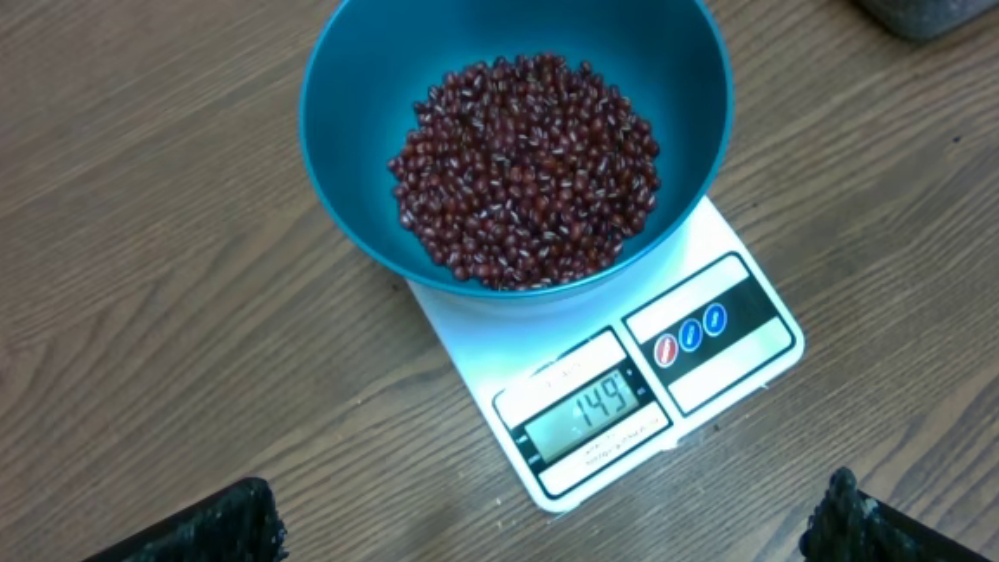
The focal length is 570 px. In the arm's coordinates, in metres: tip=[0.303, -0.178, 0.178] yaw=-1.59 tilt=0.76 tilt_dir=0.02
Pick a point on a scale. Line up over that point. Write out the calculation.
Scale: pixel (605, 369)
Going straight down, the gripper lands at: (566, 495)
Offset right in the picture ≈ 0.018 m
Offset up in the picture ≈ 0.057 m
Picture right, in the arm's axes = (cos(yaw), sin(yaw)) = (cos(-1.59), sin(-1.59)) = (-0.019, -1.000)
Picture up, in the arm's axes = (-sin(yaw), cos(yaw)) = (1.000, -0.019)
Move = offset right × picture right + offset up × picture up = 0.018 × (-0.019, -1.000) + 0.057 × (1.000, -0.019) = (0.057, -0.019) m
Target = tip + move = (0.303, -0.178) + (0.057, -0.019) = (0.360, -0.197) m
Distance to move = √(0.057² + (-0.019)²) = 0.060 m
Lined up before moving (within 0.02 m)? 0.060 ≥ 0.02, so no
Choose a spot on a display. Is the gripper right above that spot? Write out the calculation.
Display: pixel (584, 414)
Going straight down, the gripper lands at: (566, 495)
Offset right in the picture ≈ 0.008 m
Offset up in the picture ≈ 0.037 m
Picture right, in the arm's axes = (cos(yaw), sin(yaw)) = (cos(-1.59), sin(-1.59)) = (-0.019, -1.000)
Picture up, in the arm's axes = (-sin(yaw), cos(yaw)) = (1.000, -0.019)
Move = offset right × picture right + offset up × picture up = 0.008 × (-0.019, -1.000) + 0.037 × (1.000, -0.019) = (0.037, -0.009) m
Target = tip + move = (0.303, -0.178) + (0.037, -0.009) = (0.340, -0.187) m
Distance to move = √(0.037² + (-0.009)²) = 0.038 m
Lined up (within 0.02 m)? 0.038 ≥ 0.02, so no
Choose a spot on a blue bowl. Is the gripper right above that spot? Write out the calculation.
Blue bowl: pixel (392, 44)
Going straight down, the gripper lands at: (566, 495)
Offset right in the picture ≈ -0.078 m
Offset up in the picture ≈ 0.196 m
Picture right, in the arm's axes = (cos(yaw), sin(yaw)) = (cos(-1.59), sin(-1.59)) = (-0.019, -1.000)
Picture up, in the arm's axes = (-sin(yaw), cos(yaw)) = (1.000, -0.019)
Move = offset right × picture right + offset up × picture up = -0.078 × (-0.019, -1.000) + 0.196 × (1.000, -0.019) = (0.197, 0.074) m
Target = tip + move = (0.303, -0.178) + (0.197, 0.074) = (0.500, -0.104) m
Distance to move = √(0.197² + 0.074²) = 0.210 m
Lined up (within 0.02 m)? 0.210 ≥ 0.02, so no
